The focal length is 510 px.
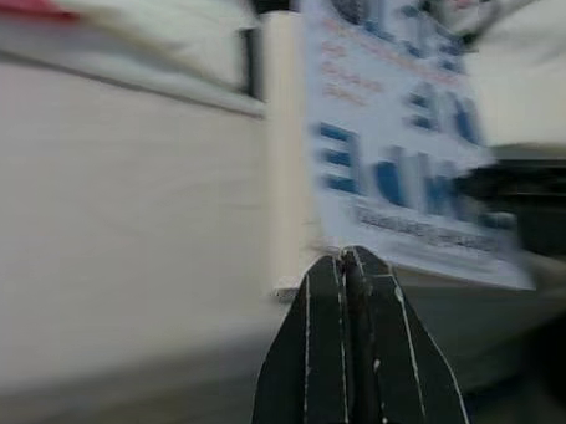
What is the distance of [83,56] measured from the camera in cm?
30.3

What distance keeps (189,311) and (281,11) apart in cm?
19.4

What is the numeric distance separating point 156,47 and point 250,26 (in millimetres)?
58

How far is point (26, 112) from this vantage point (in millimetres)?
284

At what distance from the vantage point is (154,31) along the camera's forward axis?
298 millimetres

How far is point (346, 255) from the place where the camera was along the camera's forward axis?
0.093 meters

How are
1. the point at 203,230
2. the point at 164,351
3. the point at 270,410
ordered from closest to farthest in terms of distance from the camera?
the point at 270,410 → the point at 164,351 → the point at 203,230

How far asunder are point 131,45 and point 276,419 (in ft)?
0.915

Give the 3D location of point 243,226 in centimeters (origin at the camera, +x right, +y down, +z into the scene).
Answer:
(-2.0, 0.8, 26.7)

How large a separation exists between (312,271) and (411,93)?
23.4 centimetres

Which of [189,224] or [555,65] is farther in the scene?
[555,65]

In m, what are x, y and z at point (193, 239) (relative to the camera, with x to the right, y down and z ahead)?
(-0.045, 0.014, 0.261)

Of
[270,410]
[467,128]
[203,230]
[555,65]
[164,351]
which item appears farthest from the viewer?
[555,65]

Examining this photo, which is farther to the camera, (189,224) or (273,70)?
(273,70)

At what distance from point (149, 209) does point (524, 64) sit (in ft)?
0.871

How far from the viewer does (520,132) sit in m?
0.313

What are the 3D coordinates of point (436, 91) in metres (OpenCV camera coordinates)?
(0.094, -0.073, 0.307)

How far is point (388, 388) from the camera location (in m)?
0.066

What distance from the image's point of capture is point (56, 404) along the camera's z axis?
23.1 centimetres

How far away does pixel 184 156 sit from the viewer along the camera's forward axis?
285 mm

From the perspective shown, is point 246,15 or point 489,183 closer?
point 489,183

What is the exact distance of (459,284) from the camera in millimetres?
245
